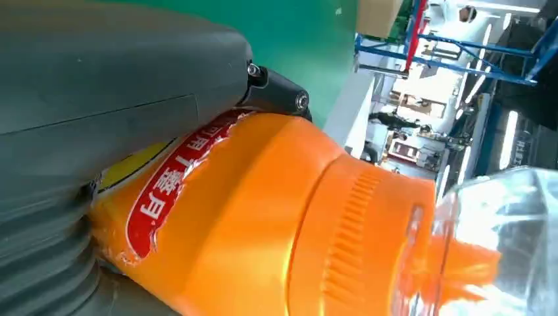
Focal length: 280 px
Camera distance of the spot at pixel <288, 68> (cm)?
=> 58.3 centimeters.
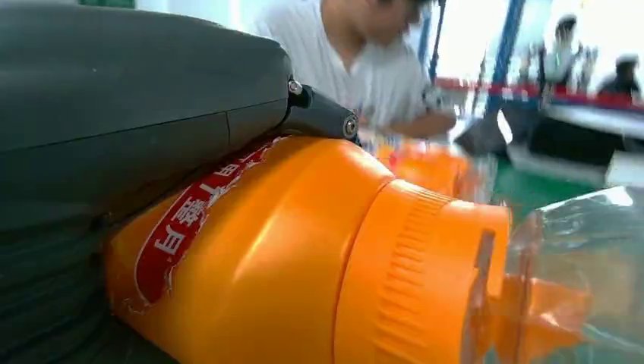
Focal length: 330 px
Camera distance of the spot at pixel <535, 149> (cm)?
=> 73.1 centimeters.
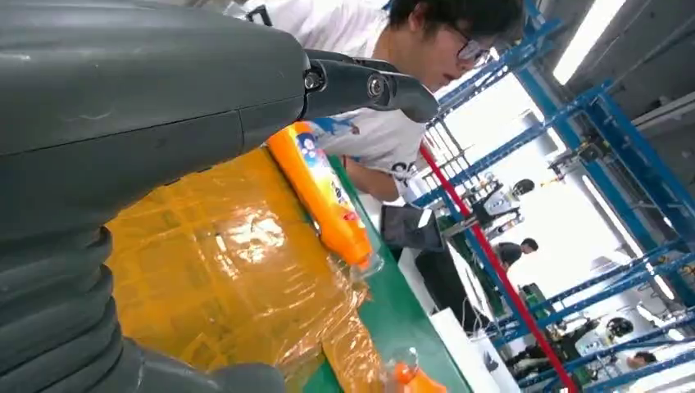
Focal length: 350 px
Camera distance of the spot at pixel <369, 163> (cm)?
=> 99.8 centimeters.
